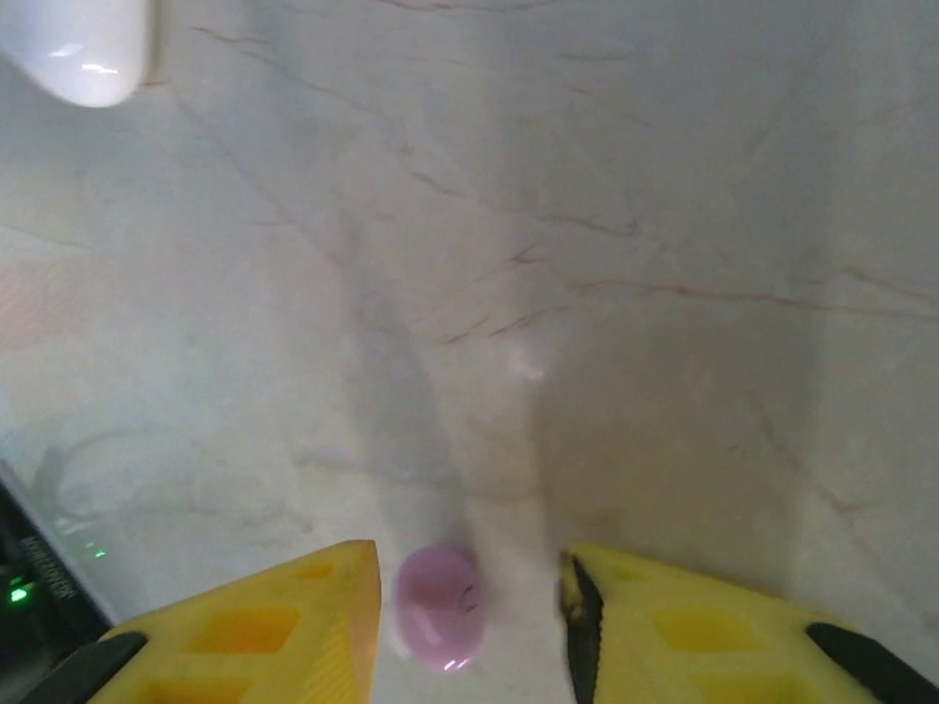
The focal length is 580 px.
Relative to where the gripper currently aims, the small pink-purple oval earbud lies 6 millimetres left and 11 millimetres down.
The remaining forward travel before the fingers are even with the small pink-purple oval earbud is 6 millimetres.
